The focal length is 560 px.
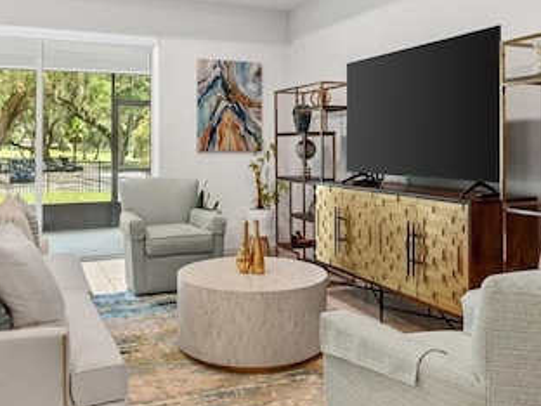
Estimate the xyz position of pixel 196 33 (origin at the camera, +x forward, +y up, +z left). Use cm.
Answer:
(565, 176, 76)

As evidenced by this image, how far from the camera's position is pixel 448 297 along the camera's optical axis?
3313 millimetres

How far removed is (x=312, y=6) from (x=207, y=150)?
183 centimetres

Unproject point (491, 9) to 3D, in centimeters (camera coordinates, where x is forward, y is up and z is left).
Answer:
(349, 124, -141)

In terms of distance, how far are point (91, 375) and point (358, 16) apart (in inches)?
152

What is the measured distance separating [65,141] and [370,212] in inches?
130

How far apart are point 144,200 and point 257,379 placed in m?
2.47

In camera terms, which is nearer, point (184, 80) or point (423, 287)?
point (423, 287)

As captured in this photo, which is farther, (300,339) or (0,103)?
(0,103)

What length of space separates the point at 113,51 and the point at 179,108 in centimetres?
93

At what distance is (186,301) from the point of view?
10.2 ft

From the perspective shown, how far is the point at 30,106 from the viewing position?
5.43m

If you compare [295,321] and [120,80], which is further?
[120,80]

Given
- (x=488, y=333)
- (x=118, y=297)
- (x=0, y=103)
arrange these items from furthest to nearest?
(x=0, y=103)
(x=118, y=297)
(x=488, y=333)

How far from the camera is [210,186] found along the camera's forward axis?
231 inches

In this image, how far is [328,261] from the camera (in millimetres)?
4574

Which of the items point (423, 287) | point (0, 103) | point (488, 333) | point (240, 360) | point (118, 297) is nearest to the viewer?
point (488, 333)

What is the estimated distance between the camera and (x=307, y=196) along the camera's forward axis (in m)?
5.77

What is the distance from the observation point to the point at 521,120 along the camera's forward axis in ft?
11.3

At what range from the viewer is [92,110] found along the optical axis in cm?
570

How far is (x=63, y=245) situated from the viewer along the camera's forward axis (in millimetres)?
5854

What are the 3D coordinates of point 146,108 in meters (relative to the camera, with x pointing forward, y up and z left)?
(5.90, 1.02, 1.32)

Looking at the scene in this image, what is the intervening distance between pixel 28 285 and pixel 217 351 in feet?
4.13
